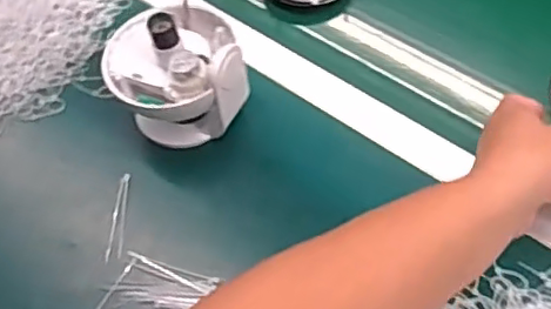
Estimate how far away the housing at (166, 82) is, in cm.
62.3
